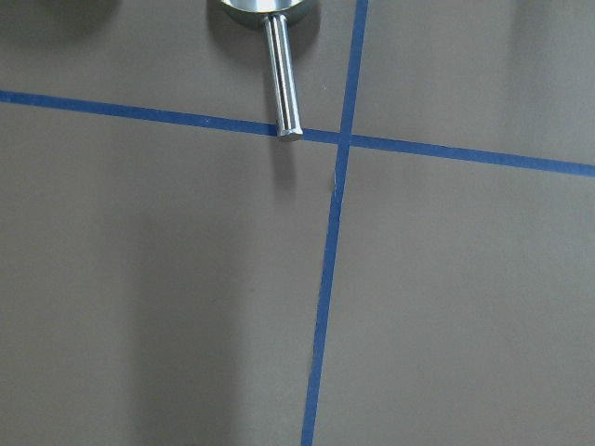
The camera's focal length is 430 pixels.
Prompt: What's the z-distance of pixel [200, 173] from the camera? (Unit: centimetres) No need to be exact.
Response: 37 cm

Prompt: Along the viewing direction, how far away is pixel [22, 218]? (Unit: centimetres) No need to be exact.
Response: 36 cm

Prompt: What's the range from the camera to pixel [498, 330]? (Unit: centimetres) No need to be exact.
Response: 37 cm

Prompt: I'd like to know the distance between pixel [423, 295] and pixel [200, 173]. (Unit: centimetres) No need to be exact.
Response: 22 cm

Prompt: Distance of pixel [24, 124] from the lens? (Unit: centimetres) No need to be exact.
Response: 36 cm

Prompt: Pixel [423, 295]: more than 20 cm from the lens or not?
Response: Yes

